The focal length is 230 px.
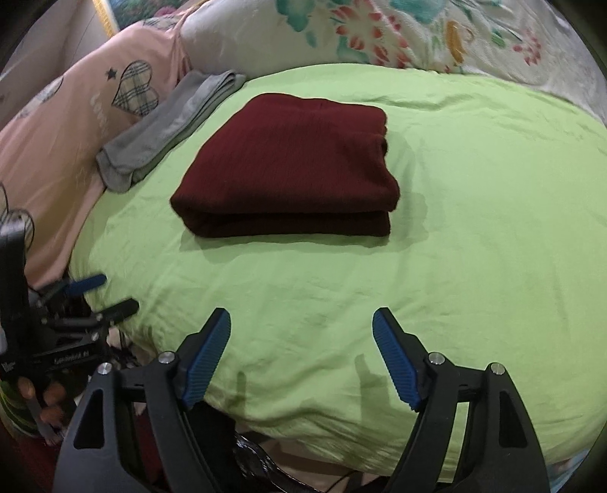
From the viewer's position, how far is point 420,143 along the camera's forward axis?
0.272 meters

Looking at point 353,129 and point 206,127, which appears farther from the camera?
point 206,127

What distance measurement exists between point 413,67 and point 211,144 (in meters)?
0.529

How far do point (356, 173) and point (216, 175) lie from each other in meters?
0.134

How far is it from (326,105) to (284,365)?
34.4 cm

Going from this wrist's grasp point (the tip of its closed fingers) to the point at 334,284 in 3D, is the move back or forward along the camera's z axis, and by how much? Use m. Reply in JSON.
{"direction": "forward", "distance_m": 0.056}

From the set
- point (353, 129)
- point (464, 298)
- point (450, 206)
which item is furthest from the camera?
point (353, 129)

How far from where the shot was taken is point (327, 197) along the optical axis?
187 millimetres

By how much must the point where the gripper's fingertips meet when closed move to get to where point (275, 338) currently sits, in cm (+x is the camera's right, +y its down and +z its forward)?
(-2.0, 3.0, 4.2)

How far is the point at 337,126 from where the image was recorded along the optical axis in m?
0.232

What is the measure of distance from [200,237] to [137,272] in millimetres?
108

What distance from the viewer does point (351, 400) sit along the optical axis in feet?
0.414

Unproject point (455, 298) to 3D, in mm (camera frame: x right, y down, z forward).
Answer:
(110, 34, 139)

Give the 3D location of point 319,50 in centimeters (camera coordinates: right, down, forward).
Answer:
(4.9, -53.2, 44.8)

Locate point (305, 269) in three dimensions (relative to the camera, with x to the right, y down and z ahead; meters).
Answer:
(0.004, 0.015, 0.198)

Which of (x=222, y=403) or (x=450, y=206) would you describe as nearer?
(x=222, y=403)

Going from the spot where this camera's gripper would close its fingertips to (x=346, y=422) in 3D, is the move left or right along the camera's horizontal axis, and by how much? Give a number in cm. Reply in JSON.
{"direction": "right", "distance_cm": 2.8}

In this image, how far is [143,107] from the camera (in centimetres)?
52.0

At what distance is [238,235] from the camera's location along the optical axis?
0.779ft

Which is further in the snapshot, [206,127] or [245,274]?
[206,127]

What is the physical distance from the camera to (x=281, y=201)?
0.642 ft

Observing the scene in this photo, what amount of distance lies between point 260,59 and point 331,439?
2.661 feet

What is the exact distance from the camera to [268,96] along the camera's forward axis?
1.046 ft

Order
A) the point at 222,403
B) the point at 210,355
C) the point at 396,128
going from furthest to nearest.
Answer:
the point at 396,128 > the point at 222,403 > the point at 210,355

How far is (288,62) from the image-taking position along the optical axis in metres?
0.502

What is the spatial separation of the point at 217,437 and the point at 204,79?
92.2 cm

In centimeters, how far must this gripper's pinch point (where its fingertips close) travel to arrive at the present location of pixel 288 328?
5.1
